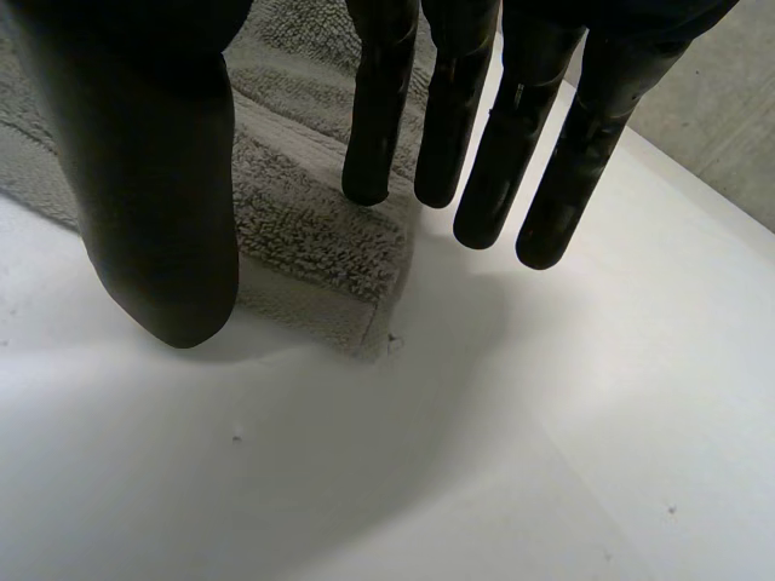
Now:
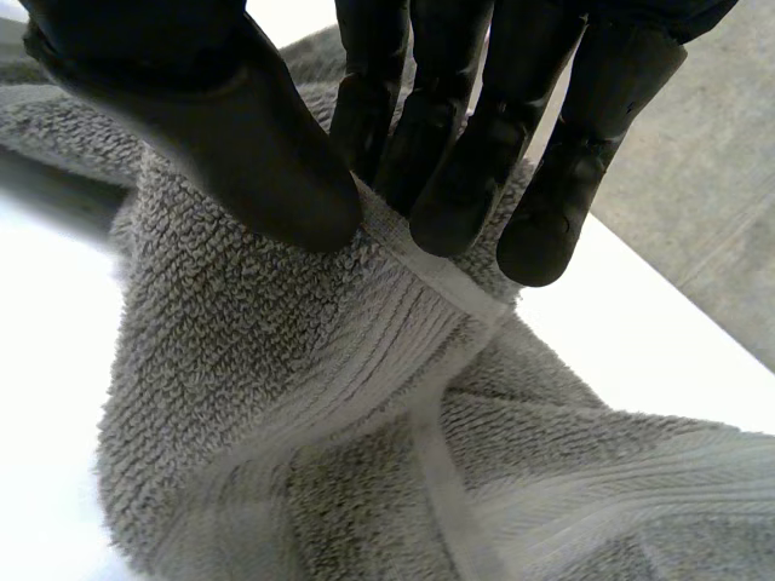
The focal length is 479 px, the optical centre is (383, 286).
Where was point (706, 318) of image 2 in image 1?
[732, 205]
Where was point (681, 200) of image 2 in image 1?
[700, 72]
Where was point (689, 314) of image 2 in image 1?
[714, 200]
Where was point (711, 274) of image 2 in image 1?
[736, 154]
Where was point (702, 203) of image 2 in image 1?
[726, 72]
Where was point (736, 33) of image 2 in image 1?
out of view
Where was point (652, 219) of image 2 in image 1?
[665, 100]
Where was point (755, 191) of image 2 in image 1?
out of view
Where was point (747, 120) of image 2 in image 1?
out of view
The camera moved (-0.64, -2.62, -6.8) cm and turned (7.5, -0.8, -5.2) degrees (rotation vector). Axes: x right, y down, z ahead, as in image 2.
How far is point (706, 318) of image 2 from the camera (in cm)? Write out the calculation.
Same point in image 1: (732, 205)
Lens distortion: small
With the camera's turn undone = (732, 205) rotated by (-7.5, 0.8, 5.2) degrees = (742, 300)
Parallax in x = 742 − 706 = 36 px
Pixels from centre = 742 − 383 = 359 px
Depth = (focal length × move right − pixels from centre × move ahead) / parallax = (479 × (-0.64) − 359 × (-6.8)) / 36 = (-306.56 − (-2441.2)) / 36 = 2134.64 / 36 = 59.3 cm
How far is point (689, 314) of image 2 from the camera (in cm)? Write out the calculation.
Same point in image 1: (714, 200)
Lens distortion: small
With the camera's turn undone = (714, 200) rotated by (-7.5, 0.8, 5.2) degrees = (724, 293)
Parallax in x = 724 − 689 = 35 px
Pixels from centre = 724 − 383 = 341 px
Depth = (focal length × move right − pixels from centre × move ahead) / parallax = (479 × (-0.64) − 341 × (-6.8)) / 35 = (-306.56 − (-2318.8)) / 35 = 2012.24 / 35 = 57.5 cm
